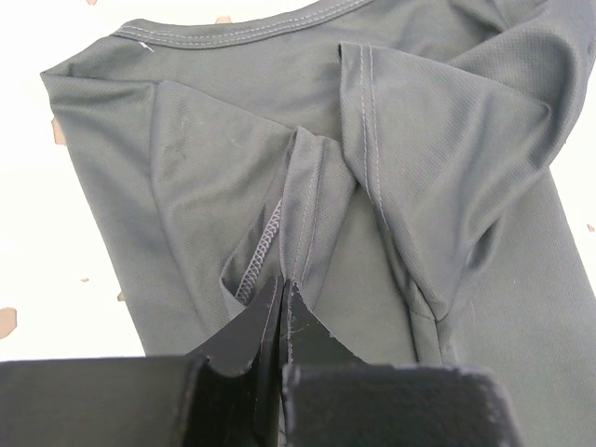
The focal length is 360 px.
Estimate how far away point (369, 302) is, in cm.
20.0
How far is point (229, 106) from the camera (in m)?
0.20
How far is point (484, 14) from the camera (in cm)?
20.6
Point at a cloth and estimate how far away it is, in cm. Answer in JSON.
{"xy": [355, 146], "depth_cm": 18.4}
